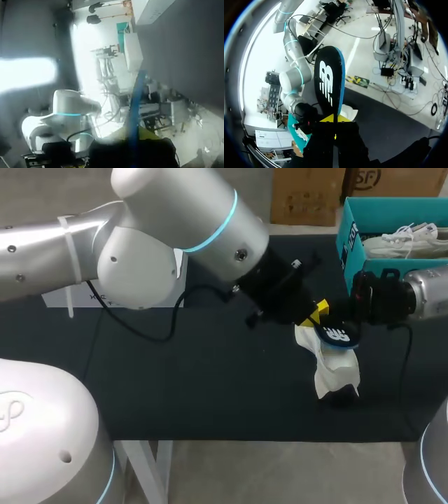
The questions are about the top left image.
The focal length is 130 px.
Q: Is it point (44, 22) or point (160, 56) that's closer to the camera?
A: Point (160, 56).
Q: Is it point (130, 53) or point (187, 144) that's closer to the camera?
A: Point (130, 53).
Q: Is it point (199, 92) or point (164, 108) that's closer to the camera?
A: Point (199, 92).
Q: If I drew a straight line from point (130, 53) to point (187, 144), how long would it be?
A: 209 cm.
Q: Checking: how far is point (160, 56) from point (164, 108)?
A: 145 cm.
